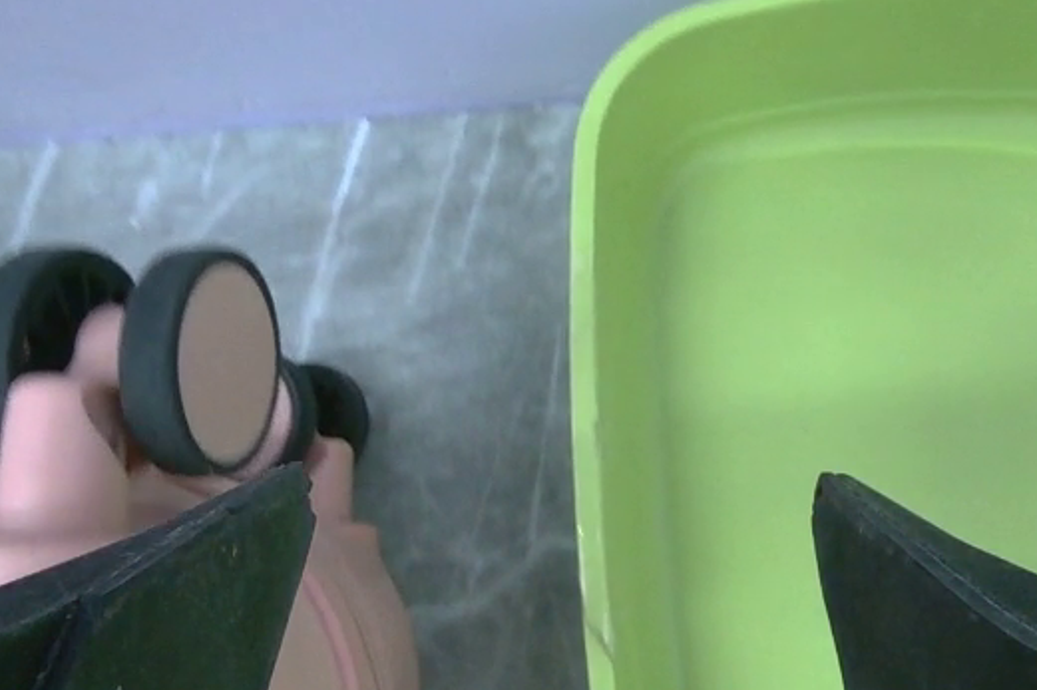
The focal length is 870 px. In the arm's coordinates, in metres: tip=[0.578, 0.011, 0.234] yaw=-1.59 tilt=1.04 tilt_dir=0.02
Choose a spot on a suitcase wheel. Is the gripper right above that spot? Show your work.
Suitcase wheel: pixel (198, 362)
Going straight down, the gripper lands at: (608, 504)
Gap right in the picture ≈ -0.085 m
Gap up in the picture ≈ 0.029 m
Picture right, in the arm's axes = (cos(yaw), sin(yaw)) = (cos(-1.59), sin(-1.59)) = (-0.019, -1.000)
Picture up, in the arm's axes = (-sin(yaw), cos(yaw)) = (1.000, -0.019)
Move = gap right × picture right + gap up × picture up = -0.085 × (-0.019, -1.000) + 0.029 × (1.000, -0.019) = (0.031, 0.084) m
Goal = tip + move = (0.578, 0.011) + (0.031, 0.084) = (0.609, 0.095) m
Length of the move = √(0.031² + 0.084²) = 0.090 m
Lined up (within 0.02 m)? 0.090 ≥ 0.02, so no
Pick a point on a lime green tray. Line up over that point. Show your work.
Lime green tray: pixel (964, 402)
Going straight down, the gripper lands at: (608, 504)
Gap right in the picture ≈ 0.145 m
Gap up in the picture ≈ 0.044 m
Picture right, in the arm's axes = (cos(yaw), sin(yaw)) = (cos(-1.59), sin(-1.59)) = (-0.019, -1.000)
Picture up, in the arm's axes = (-sin(yaw), cos(yaw)) = (1.000, -0.019)
Move = gap right × picture right + gap up × picture up = 0.145 × (-0.019, -1.000) + 0.044 × (1.000, -0.019) = (0.041, -0.146) m
Goal = tip + move = (0.578, 0.011) + (0.041, -0.146) = (0.619, -0.135) m
Length of the move = √(0.041² + (-0.146)²) = 0.152 m
Lined up before the move (within 0.02 m)? 0.152 ≥ 0.02, so no
